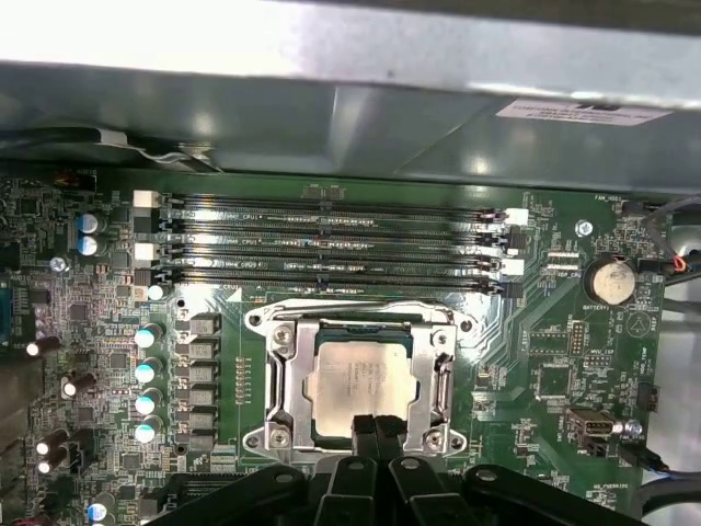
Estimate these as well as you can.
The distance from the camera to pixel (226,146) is 14.3 centimeters.
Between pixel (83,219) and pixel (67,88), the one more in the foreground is pixel (67,88).
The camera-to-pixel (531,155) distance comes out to 12.6 centimeters.
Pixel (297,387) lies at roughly 18.8 centimeters from the camera.
